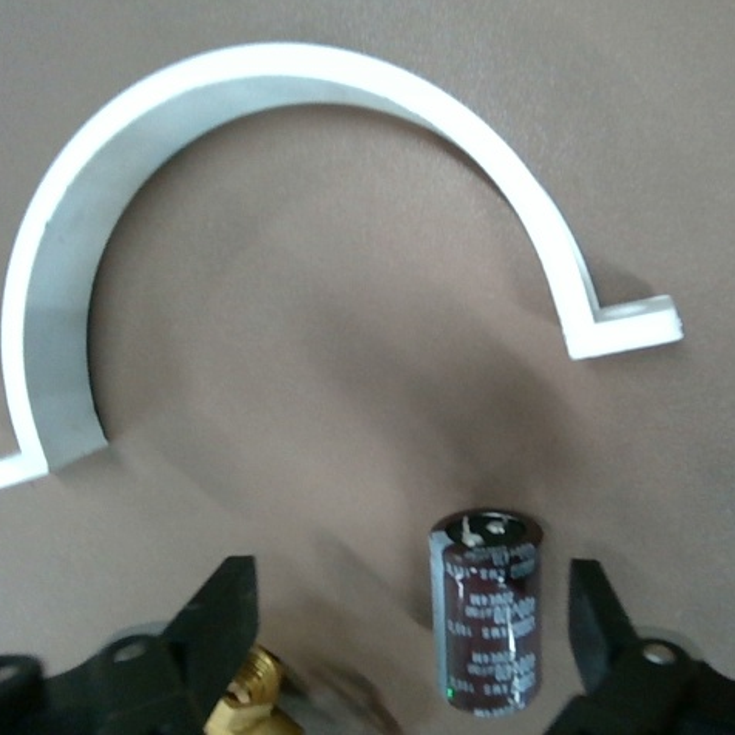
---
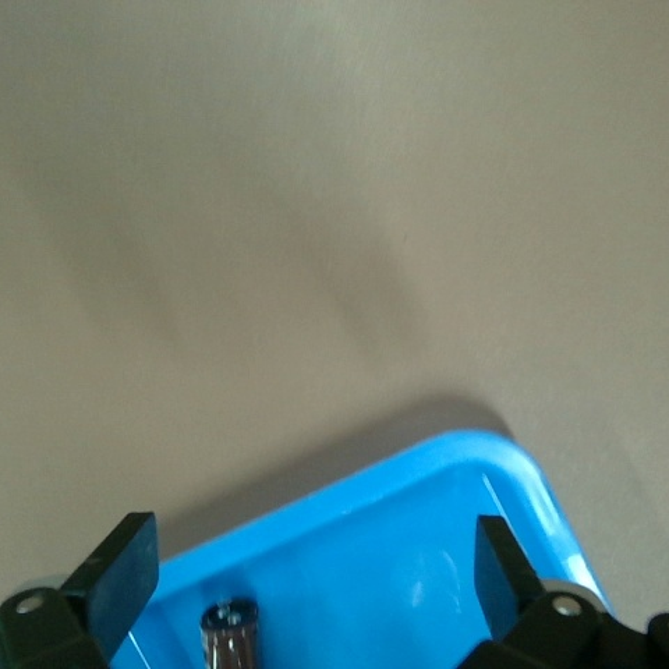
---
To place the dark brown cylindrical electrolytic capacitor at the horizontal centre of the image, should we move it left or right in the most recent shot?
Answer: Right.
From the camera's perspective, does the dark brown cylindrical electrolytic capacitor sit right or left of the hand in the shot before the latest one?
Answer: Right.
